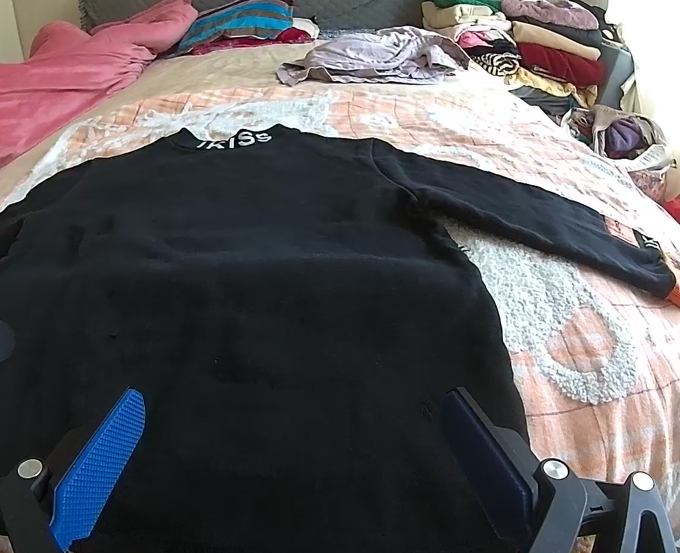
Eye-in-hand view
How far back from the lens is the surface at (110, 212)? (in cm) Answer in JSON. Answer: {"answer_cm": 30.4}
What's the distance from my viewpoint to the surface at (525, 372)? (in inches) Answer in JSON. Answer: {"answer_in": 7.9}
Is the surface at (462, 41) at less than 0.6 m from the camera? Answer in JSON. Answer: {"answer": false}
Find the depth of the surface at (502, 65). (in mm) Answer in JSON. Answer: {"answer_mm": 1348}
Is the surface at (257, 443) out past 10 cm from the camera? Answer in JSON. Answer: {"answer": true}
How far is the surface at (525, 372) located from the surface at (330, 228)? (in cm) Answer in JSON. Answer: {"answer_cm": 17.6}
